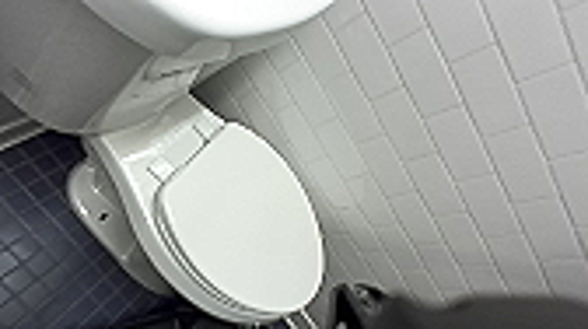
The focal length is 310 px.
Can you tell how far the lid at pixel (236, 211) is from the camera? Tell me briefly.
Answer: Relative to the camera, the lid at pixel (236, 211) sits at a depth of 681 millimetres.
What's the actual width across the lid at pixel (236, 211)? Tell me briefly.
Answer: The width across the lid at pixel (236, 211) works out to 424 millimetres.
